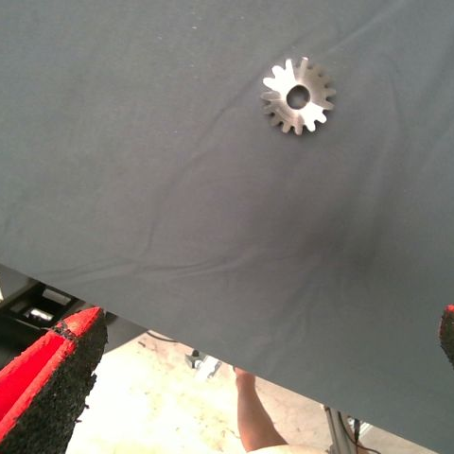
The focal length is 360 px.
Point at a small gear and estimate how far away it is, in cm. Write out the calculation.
Location: (297, 101)
Edges: (266, 113), (330, 79)
Size in pixels = sqrt((330 - 266)^2 + (113 - 79)^2) = 72 px
Physical size ≈ 5.2 cm
Depth = focal length * physical size / size in pixels = 360 * 5.2 / 72 = 26.0 cm
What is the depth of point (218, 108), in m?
0.284
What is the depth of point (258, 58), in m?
0.267
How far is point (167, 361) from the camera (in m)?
1.618
